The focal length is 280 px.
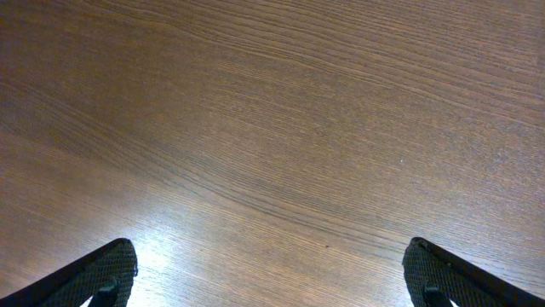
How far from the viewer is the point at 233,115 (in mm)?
305

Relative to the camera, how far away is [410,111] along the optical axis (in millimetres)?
271

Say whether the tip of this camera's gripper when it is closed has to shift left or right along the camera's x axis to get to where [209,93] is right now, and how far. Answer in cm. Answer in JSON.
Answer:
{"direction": "left", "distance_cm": 7.0}

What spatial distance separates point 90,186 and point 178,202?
12.3 cm

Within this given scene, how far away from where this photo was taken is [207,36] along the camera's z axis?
0.299m

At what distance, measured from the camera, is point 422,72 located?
265 mm

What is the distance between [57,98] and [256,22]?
10.58 inches

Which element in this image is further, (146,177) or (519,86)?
(146,177)

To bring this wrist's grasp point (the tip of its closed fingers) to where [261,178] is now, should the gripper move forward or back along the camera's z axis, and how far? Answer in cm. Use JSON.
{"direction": "forward", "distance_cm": 21.3}

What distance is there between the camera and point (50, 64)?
34.0 cm

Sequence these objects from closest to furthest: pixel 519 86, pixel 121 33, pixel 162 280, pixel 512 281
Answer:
pixel 519 86
pixel 512 281
pixel 121 33
pixel 162 280

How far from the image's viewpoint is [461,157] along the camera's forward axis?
0.879ft

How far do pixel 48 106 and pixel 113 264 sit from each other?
14.51 inches

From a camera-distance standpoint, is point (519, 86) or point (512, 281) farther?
point (512, 281)

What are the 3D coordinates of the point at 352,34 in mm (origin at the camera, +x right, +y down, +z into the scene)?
(78, -118, 272)

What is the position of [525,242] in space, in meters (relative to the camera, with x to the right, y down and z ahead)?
(0.246, 0.086, 0.267)

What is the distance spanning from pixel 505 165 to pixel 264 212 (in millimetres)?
244

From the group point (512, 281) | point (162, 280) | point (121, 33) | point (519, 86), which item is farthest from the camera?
point (162, 280)

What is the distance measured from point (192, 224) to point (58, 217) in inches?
7.65

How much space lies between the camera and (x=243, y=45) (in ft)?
0.962

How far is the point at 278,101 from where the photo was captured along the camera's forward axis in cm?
29.4

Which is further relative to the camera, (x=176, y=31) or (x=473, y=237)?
(x=176, y=31)

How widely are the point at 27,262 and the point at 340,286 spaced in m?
0.429

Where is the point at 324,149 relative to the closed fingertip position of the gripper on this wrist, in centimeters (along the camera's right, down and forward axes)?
(5.4, -3.9, 19.6)

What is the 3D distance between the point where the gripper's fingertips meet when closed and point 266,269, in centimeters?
24.6

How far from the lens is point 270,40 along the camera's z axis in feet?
0.944

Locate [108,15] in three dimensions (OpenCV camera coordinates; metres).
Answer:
(-0.192, -0.161, 0.318)
